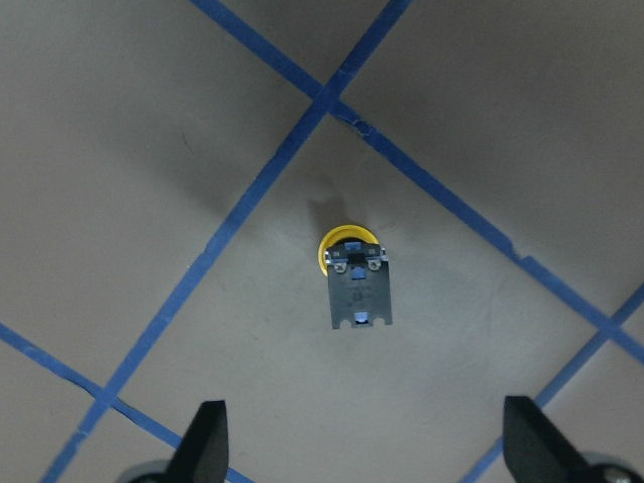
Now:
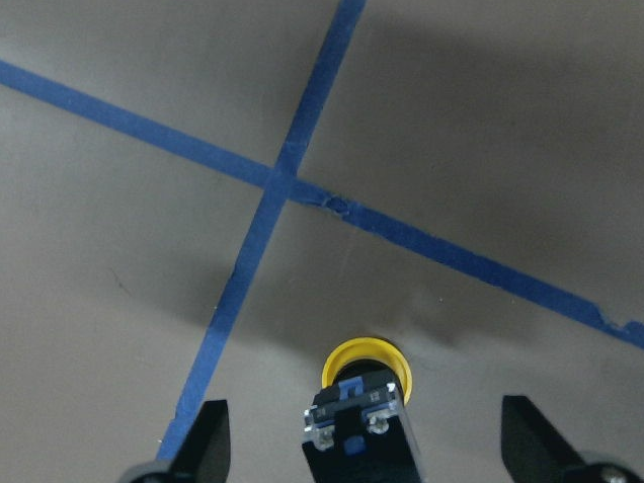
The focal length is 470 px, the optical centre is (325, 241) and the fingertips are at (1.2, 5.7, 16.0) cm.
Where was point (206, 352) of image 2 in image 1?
[239, 209]
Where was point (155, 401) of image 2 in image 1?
[192, 237]
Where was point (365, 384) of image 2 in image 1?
[363, 245]
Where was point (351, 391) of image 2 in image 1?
[353, 248]
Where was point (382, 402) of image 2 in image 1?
[375, 255]
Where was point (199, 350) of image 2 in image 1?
[234, 207]
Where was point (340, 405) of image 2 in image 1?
[350, 252]
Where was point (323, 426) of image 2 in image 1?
[337, 261]
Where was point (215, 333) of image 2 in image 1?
[249, 197]
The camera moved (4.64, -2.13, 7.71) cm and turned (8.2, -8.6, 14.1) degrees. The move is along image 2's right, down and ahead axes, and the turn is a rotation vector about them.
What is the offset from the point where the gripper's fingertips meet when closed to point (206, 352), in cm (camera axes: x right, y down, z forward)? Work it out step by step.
Match in image 1: (239, 209)
Lens distortion: small
Corrected for the turn = (239, 209) rotated by (-8.2, 8.6, -14.1) degrees = (313, 289)
Disparity in x = 313 − 206 = 107 px
Pixels from centre = 313 − 325 = -12 px
Depth = (focal length × move right − pixels from centre × move ahead) / disparity = (470 × 4.64 − (-12) × 7.71) / 107 = (2180.8 − (-92.52)) / 107 = 2273.32 / 107 = 21.2 cm
Right of the camera = (x − centre x) × depth / focal length = (206 − 325) × 21.2 / 470 = -5.4 cm
Down from the camera = (y − centre y) × depth / focal length = (352 − 241) × 21.2 / 470 = 5.0 cm
Offset = (right, down, depth) − fingertips = (-5.4, 5.0, 21.2) − (1.2, 5.7, 16.0) = (-6.6, -0.7, 5.2) cm
Between the fingers? no
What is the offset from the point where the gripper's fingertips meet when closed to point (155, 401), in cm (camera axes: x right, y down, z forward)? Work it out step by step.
Match in image 1: (192, 237)
Lens distortion: small
Corrected for the turn = (192, 237) rotated by (-8.2, 8.6, -14.1) degrees = (275, 327)
Disparity in x = 275 − 155 = 120 px
Pixels from centre = 275 − 325 = -50 px
Depth = (focal length × move right − pixels from centre × move ahead) / disparity = (470 × 4.64 − (-50) × 7.71) / 120 = (2180.8 − (-385.5)) / 120 = 2566.3 / 120 = 21.4 cm
Right of the camera = (x − centre x) × depth / focal length = (155 − 325) × 21.4 / 470 = -7.7 cm
Down from the camera = (y − centre y) × depth / focal length = (401 − 241) × 21.4 / 470 = 7.3 cm
Offset = (right, down, depth) − fingertips = (-7.7, 7.3, 21.4) − (1.2, 5.7, 16.0) = (-8.9, 1.6, 5.4) cm
Between the fingers? no
